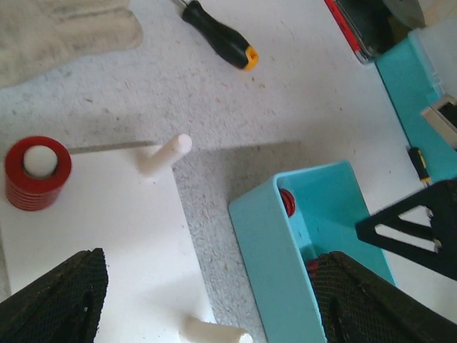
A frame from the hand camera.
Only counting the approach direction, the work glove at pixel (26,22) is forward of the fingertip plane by 16 cm.
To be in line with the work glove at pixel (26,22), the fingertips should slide 13 cm left.
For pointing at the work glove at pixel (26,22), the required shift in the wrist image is up.
